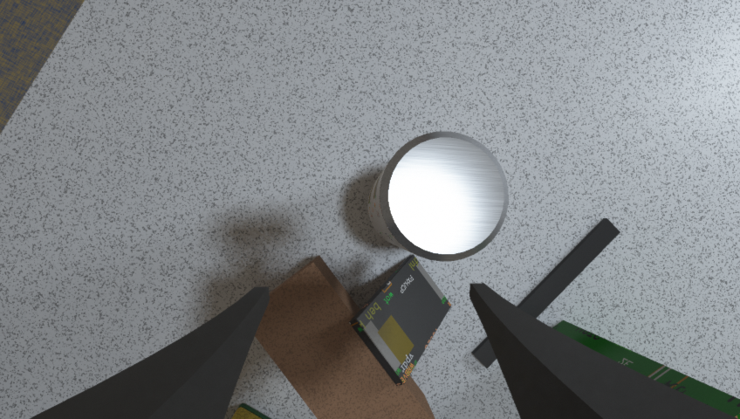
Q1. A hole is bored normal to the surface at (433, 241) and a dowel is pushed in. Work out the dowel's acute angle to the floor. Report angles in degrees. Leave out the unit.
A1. 90

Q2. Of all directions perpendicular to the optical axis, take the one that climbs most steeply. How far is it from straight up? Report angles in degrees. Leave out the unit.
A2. 86

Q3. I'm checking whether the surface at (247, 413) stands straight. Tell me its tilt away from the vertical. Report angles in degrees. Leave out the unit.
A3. 1

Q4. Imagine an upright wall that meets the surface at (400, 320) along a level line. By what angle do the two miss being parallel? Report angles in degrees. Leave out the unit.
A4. 43

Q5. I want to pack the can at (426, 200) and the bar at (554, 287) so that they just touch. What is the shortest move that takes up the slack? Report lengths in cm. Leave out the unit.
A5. 8.5

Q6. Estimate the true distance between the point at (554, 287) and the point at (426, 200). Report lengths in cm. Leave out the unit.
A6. 18.3

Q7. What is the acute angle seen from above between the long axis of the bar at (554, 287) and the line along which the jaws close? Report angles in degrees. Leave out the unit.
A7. 43

